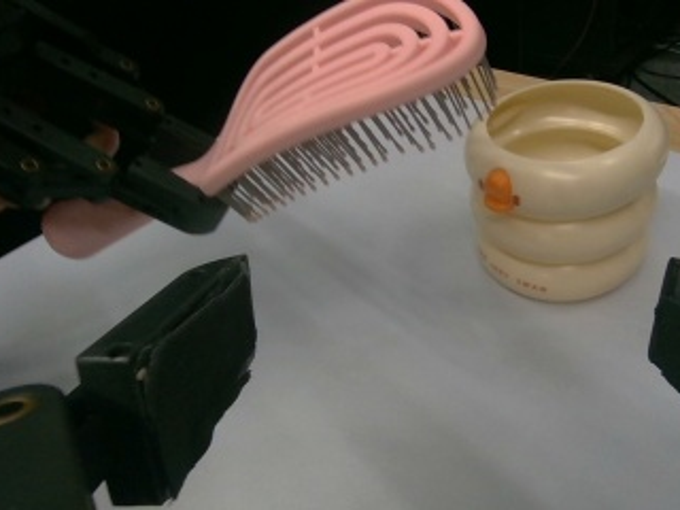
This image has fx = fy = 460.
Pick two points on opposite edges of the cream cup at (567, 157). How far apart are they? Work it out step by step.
Physical span ≈ 12.6 cm
Edges: (567, 81), (567, 300)
Apparent span = 300 - 81 = 219 px
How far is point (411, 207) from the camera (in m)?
0.370
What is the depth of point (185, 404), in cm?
6.7
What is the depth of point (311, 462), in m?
0.239
